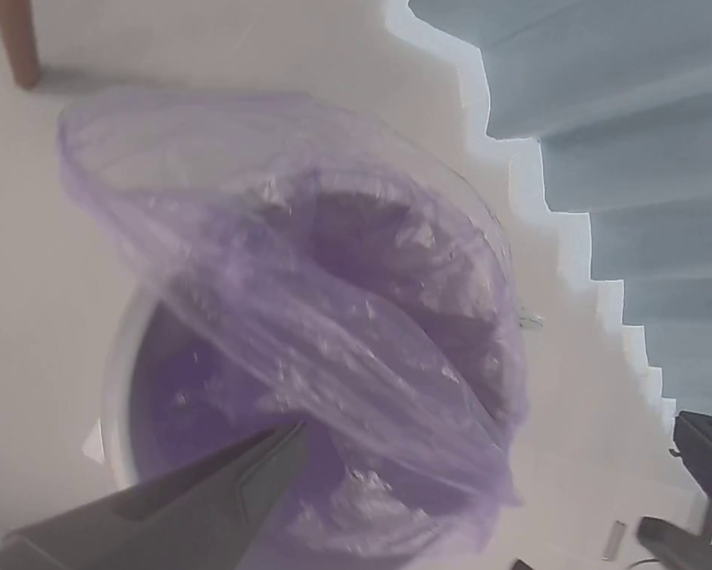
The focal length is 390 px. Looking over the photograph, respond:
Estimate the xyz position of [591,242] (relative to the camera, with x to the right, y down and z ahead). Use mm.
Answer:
(454, -75, 665)

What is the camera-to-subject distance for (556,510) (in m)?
0.68

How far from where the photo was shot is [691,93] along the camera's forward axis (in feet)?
1.15

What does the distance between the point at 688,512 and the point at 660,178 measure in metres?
1.84

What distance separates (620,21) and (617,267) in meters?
0.45

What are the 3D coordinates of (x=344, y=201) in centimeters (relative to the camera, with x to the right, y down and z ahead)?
(-0.6, -4.0, 19.1)

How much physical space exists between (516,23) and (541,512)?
861 mm

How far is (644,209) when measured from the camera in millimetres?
565

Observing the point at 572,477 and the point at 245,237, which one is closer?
the point at 245,237

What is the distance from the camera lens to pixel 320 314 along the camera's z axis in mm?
145

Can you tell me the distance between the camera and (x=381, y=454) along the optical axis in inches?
7.30

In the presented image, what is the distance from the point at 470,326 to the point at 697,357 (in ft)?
2.95

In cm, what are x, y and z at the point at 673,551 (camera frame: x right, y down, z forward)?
(10.6, 10.6, 9.9)

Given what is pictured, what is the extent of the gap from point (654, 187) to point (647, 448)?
36.62 inches

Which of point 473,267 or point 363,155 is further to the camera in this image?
point 473,267

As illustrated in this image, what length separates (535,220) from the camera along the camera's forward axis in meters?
0.64

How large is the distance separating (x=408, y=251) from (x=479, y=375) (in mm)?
94

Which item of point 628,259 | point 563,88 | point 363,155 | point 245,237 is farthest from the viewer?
point 628,259

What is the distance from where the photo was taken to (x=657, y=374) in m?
0.94

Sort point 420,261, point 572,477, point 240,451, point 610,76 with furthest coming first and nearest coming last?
point 572,477
point 610,76
point 420,261
point 240,451

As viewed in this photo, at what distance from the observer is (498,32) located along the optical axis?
47.3 cm

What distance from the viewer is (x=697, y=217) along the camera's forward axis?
1.563ft
